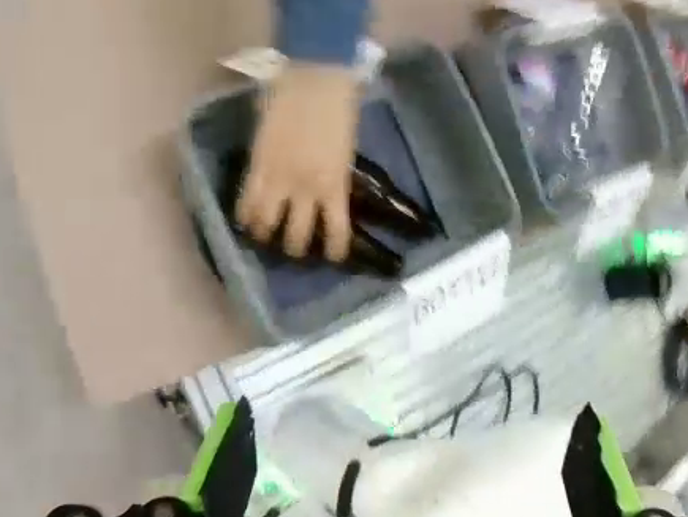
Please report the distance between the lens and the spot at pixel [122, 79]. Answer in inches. 20.2 inches
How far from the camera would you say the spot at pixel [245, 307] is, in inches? 19.0 inches
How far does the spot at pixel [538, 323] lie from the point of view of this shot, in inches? 35.2 inches
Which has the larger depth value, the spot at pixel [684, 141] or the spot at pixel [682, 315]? the spot at pixel [682, 315]
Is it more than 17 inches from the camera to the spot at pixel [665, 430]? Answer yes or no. yes
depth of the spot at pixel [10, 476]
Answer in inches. 43.2 inches
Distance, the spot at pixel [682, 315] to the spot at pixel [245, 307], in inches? 39.0 inches
